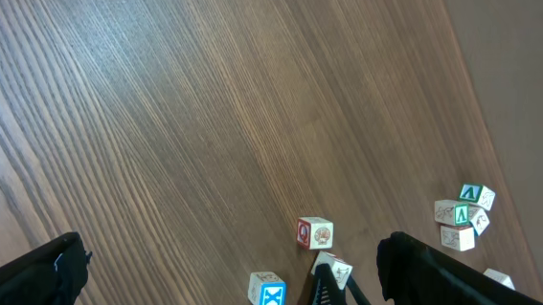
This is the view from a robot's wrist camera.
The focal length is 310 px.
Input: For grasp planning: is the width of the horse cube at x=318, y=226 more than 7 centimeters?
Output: No.
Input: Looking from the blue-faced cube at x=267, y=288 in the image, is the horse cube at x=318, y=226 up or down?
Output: Up.
